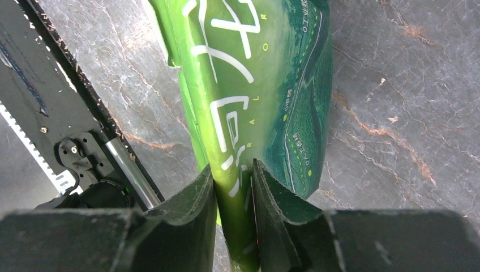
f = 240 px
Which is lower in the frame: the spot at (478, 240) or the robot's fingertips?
The spot at (478, 240) is lower in the frame.
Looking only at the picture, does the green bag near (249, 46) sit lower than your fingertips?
No.
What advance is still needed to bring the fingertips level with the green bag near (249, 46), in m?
That'd be 0.030 m.
